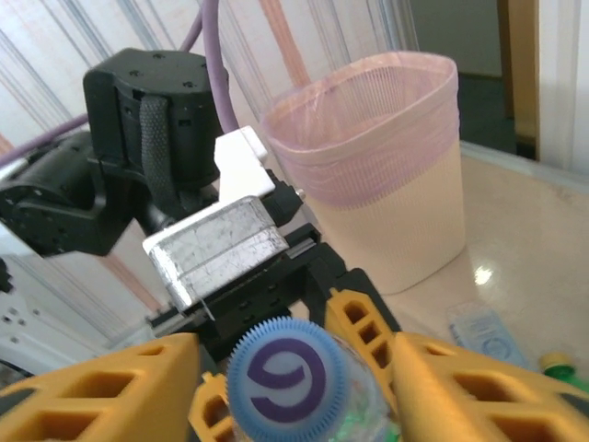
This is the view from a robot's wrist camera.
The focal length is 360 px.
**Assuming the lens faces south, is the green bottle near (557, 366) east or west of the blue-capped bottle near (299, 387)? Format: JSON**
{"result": "west"}

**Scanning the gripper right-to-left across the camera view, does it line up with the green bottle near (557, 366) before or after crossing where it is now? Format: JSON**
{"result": "before"}

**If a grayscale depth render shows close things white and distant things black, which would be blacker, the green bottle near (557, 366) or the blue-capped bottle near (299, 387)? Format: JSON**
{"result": "the green bottle"}

